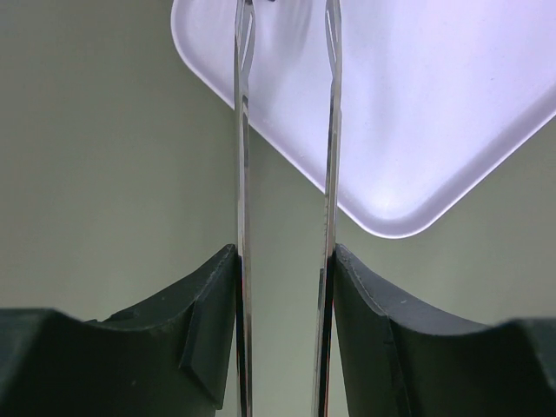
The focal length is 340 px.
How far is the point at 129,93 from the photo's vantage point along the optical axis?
23.5 cm

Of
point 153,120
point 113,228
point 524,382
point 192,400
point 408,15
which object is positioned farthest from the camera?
point 113,228

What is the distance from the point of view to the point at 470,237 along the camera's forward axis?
24.4 centimetres

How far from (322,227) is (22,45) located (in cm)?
24.5

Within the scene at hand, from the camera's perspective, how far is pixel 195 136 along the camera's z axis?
9.44 inches

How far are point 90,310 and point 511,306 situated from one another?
13.42 inches

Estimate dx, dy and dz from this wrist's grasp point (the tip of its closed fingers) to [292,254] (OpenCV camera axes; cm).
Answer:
(0.7, 1.6, 10.9)

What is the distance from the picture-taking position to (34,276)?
28.3 centimetres

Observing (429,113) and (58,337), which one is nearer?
(58,337)

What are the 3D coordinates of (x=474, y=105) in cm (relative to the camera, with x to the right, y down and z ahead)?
(12.5, -6.7, 21.8)

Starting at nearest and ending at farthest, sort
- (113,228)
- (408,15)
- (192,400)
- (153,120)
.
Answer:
(192,400)
(408,15)
(153,120)
(113,228)

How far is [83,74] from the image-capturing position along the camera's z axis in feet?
0.767

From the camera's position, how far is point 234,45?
0.219m

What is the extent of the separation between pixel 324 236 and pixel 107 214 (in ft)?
0.550

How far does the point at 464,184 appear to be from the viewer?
22.6cm

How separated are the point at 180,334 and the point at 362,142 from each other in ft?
0.626

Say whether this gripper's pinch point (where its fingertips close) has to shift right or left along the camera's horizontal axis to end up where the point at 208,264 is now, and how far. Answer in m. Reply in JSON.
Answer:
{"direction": "left", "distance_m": 0.027}

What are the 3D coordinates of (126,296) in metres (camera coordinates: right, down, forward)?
(-0.130, 0.073, 0.281)

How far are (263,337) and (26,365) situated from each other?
264mm

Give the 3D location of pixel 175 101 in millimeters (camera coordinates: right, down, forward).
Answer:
(-74, -75, 234)

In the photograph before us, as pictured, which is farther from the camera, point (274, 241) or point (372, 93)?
point (274, 241)

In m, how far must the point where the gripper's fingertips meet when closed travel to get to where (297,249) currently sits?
0.109

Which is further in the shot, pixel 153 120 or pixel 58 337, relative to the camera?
pixel 153 120

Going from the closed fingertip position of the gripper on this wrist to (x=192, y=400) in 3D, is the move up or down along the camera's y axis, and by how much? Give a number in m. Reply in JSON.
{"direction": "down", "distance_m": 0.026}

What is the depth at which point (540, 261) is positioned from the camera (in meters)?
0.246

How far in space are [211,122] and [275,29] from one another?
0.074 meters

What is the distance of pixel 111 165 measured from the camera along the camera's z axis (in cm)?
25.0
